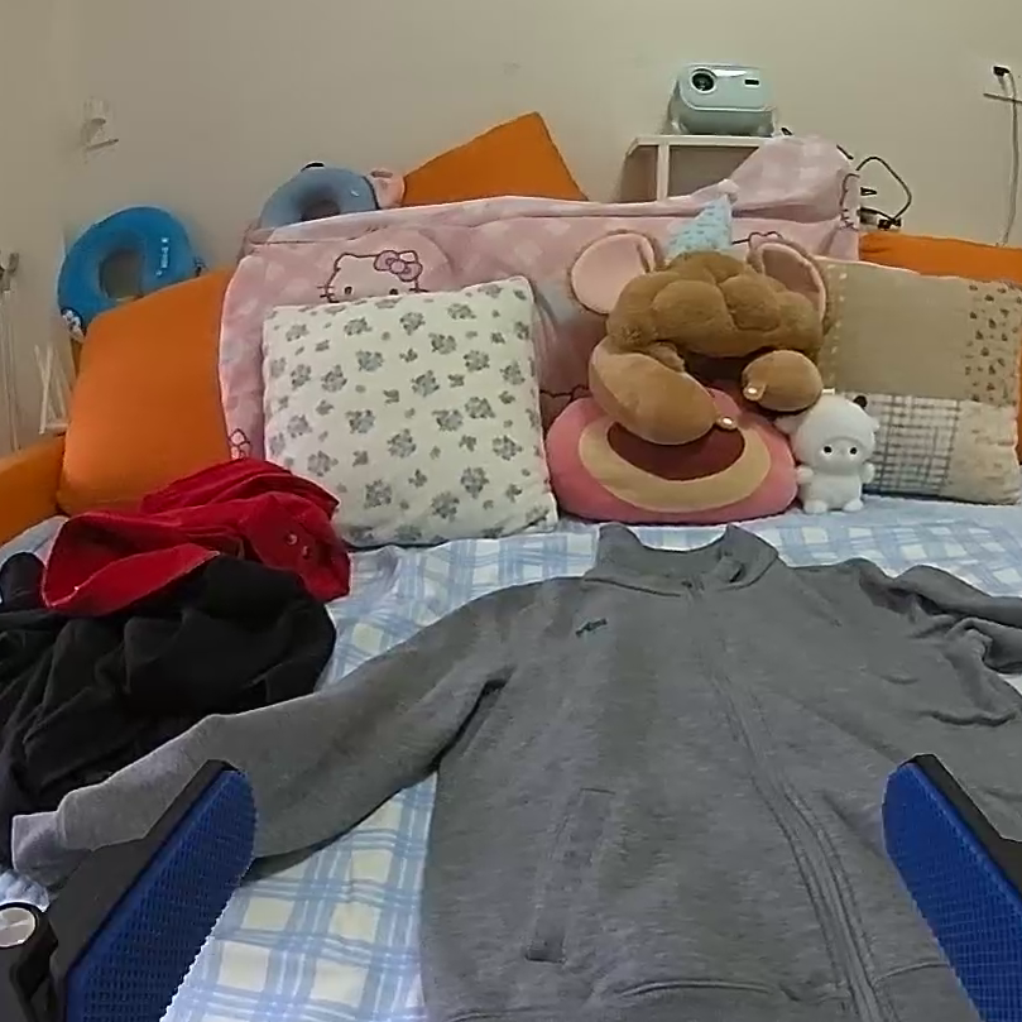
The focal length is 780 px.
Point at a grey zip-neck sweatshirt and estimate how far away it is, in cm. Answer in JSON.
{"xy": [662, 893], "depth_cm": 37.4}
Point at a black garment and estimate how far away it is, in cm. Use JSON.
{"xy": [72, 694], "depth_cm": 56.8}
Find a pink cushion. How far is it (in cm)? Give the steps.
Location: (739, 471)
Edges: (549, 464), (791, 454)
Span in the image = √((791 − 549)² + (464 − 454)²) = 242 px
Physical span ≈ 33.7 cm
Depth = focal length × physical span ÷ span in the image = 780 × 33.7 ÷ 242 = 108.6 cm
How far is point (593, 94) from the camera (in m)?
1.34
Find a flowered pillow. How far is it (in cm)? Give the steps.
Location: (402, 403)
Edges: (266, 434), (538, 403)
Span in the image = √((538 − 266)² + (434 − 403)²) = 274 px
Physical span ≈ 38.2 cm
Depth = focal length × physical span ÷ span in the image = 780 × 38.2 ÷ 274 = 108.7 cm
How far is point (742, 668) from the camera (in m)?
0.59
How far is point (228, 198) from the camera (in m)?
1.38
